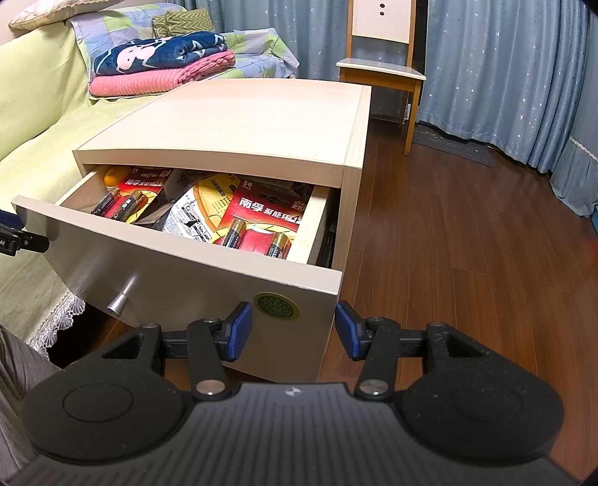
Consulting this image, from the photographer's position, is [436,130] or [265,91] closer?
[265,91]

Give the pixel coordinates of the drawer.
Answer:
(179,269)

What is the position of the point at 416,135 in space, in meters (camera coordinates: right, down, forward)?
(0.705, -0.606, 1.439)

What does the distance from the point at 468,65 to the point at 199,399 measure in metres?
1.76

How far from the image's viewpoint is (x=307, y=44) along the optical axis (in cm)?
134.5

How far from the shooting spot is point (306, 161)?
0.748 ft

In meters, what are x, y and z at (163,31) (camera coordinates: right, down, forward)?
(-0.660, -1.040, 0.991)

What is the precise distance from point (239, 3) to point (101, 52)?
3.025ft

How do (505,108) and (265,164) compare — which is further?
(505,108)

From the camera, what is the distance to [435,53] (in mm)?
1170

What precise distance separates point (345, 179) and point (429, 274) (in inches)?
25.16

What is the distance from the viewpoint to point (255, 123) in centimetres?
29.2

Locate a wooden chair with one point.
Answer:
(381, 67)

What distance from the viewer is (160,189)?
11.85 inches

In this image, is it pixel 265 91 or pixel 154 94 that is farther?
pixel 154 94

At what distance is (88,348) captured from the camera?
1.776 ft

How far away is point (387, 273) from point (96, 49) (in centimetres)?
138.8

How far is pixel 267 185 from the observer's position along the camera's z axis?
0.985 ft

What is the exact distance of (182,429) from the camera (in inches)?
1.64
